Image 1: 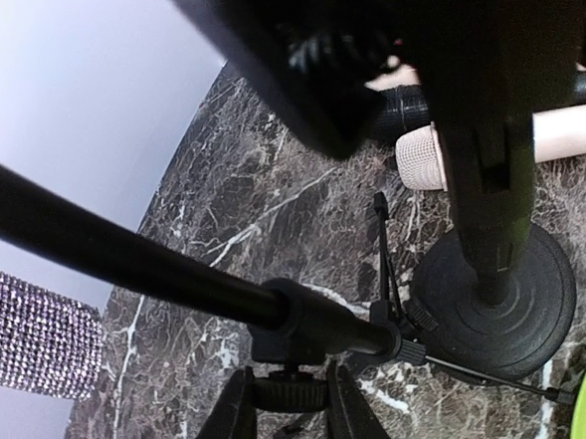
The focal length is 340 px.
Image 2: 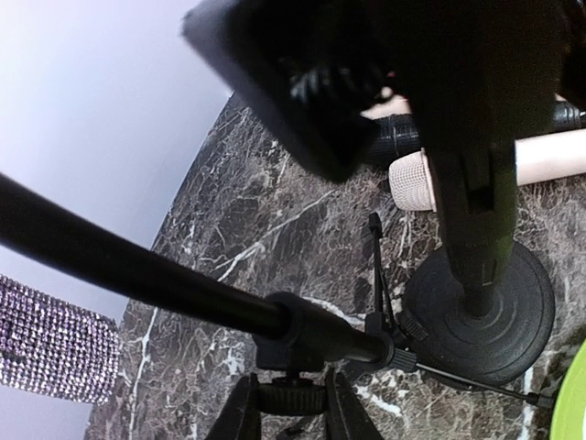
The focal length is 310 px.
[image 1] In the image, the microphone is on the left.
